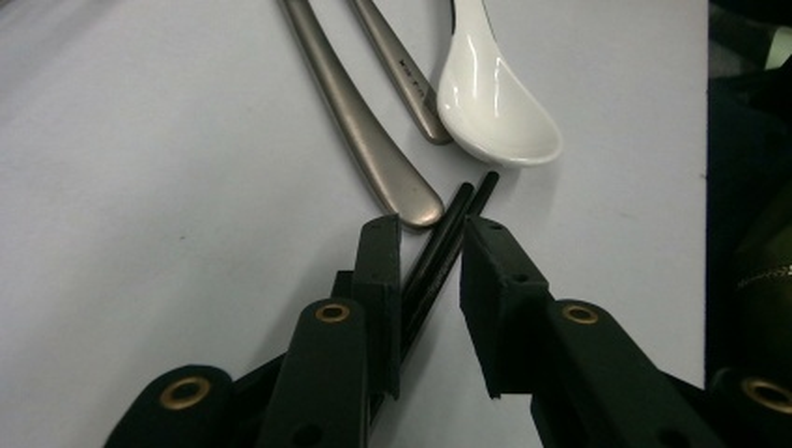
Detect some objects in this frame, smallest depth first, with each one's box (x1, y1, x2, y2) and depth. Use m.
1. black chopstick: [402, 183, 474, 323]; 0.134 m
2. metal cutlery handle: [282, 0, 443, 228]; 0.135 m
3. white spoon: [437, 0, 562, 166]; 0.146 m
4. metal cutlery handle: [351, 0, 452, 144]; 0.154 m

